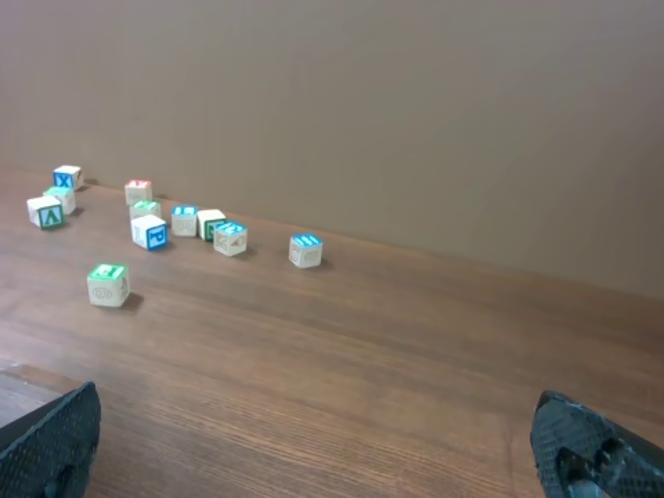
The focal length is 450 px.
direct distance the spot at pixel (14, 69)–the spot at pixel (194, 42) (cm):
31
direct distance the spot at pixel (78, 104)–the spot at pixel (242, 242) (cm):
36
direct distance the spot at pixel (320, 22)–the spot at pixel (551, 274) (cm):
44
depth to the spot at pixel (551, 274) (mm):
612
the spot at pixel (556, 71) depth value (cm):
51
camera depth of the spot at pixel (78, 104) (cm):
67
